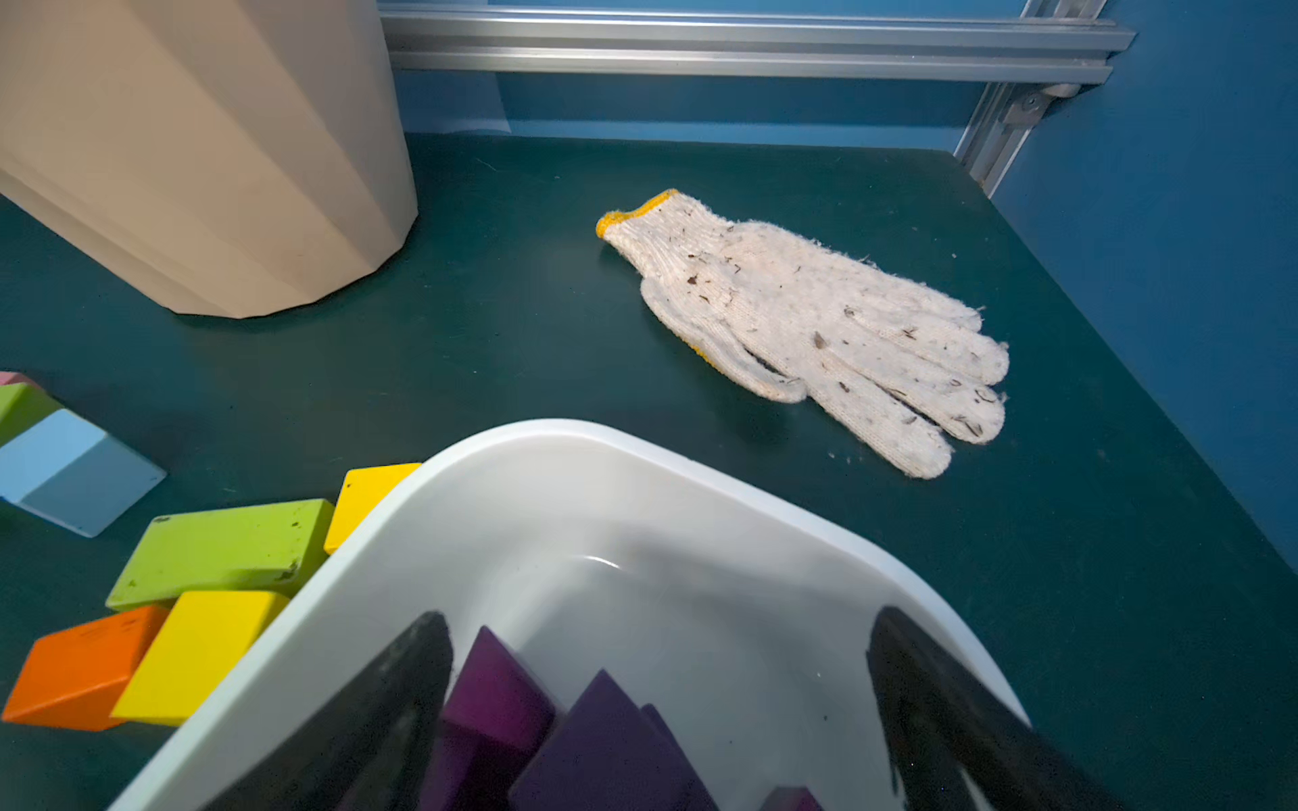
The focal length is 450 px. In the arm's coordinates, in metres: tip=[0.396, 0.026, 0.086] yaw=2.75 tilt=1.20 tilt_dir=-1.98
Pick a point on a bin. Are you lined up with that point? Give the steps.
Bin: pixel (562, 449)
Spot straight below the gripper: (644, 705)
Gap right in the image ≈ -0.028 m
Gap up in the image ≈ 0.054 m
Image right, in the arm's axes = (cos(yaw), sin(yaw)) = (cos(2.75), sin(2.75)) = (-0.924, 0.382)
Image up, in the arm's axes = (-sin(yaw), cos(yaw)) = (-0.382, -0.924)
Move = gap right × image right + gap up × image up = -0.028 × (-0.924, 0.382) + 0.054 × (-0.382, -0.924) = (0.005, -0.061) m
Target = tip + move = (0.396, 0.026) + (0.005, -0.061) = (0.401, -0.035) m
Distance to move = √(0.005² + (-0.061)²) = 0.061 m
Lined up (within 0.02 m)? 0.061 ≥ 0.02, so no
